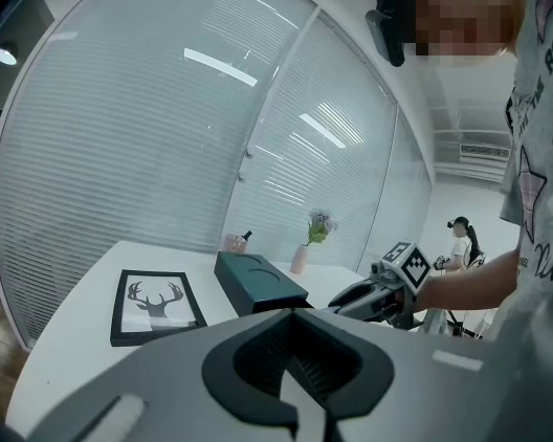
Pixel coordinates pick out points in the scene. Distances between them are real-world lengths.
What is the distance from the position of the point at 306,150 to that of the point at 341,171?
0.284 m

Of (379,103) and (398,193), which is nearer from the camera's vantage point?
(379,103)

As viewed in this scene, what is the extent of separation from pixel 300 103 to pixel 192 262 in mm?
809

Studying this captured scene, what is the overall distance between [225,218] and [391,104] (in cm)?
167.1

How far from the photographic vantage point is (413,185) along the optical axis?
60.69 inches

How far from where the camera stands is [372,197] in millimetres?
1078

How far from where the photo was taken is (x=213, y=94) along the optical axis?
48.6 cm

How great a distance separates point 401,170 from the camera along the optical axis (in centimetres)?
128.6

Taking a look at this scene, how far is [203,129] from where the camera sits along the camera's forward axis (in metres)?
0.503

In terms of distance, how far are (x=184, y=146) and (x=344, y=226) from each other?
3.074 feet

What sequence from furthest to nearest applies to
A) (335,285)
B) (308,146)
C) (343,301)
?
(308,146) > (335,285) > (343,301)

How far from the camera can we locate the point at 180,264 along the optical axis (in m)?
0.432

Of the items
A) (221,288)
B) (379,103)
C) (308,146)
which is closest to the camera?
(221,288)

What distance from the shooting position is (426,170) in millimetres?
1800

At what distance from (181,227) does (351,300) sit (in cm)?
57.0

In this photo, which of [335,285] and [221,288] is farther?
[335,285]

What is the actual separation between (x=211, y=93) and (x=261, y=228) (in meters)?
0.572

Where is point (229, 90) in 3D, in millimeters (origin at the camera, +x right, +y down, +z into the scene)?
(-187, -500, 509)

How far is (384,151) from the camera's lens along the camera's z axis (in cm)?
107.7

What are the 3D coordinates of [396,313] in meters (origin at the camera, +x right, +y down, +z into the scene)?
(0.204, 0.159, 0.200)

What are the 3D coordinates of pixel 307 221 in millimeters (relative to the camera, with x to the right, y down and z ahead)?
(161, 2, 812)

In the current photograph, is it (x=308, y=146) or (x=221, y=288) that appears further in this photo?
(x=308, y=146)

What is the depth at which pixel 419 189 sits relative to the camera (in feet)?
5.635
